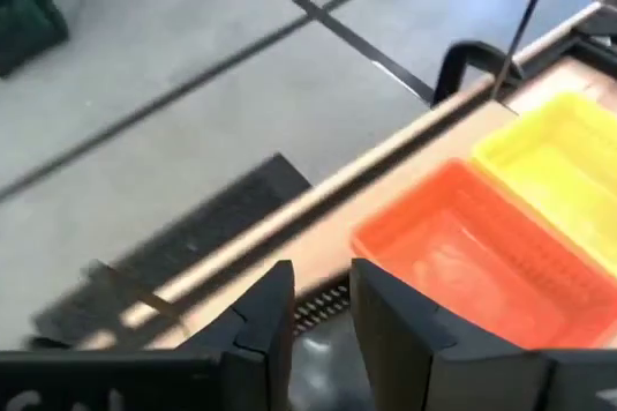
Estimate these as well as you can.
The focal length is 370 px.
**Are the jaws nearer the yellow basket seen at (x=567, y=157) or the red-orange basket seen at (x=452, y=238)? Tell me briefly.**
Pretty sure it's the red-orange basket.

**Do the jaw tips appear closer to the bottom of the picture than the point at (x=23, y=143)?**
Yes.

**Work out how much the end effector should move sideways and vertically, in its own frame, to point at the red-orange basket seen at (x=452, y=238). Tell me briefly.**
Shift 13.3 cm right and 7.7 cm down.

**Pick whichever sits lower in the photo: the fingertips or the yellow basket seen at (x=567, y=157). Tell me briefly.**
The fingertips are lower in the photo.

